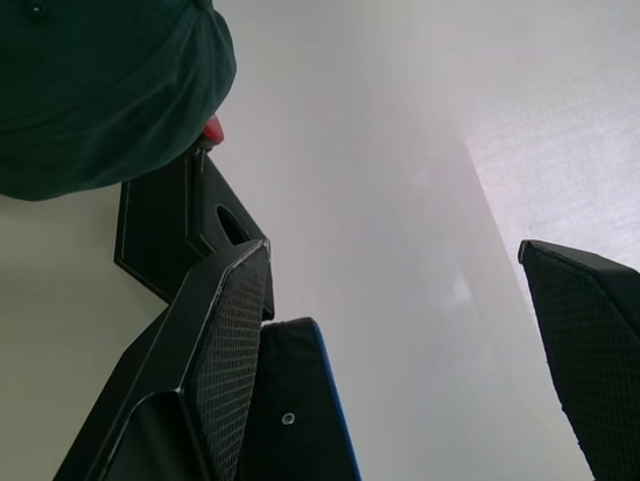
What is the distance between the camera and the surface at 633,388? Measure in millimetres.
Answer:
65 millimetres
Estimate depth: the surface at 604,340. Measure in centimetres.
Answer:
7.2 centimetres
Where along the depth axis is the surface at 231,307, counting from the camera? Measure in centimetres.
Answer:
7.6 centimetres
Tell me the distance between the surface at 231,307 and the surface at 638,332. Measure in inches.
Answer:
2.4 inches
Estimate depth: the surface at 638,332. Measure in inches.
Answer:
2.6 inches
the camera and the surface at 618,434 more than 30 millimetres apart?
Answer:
Yep
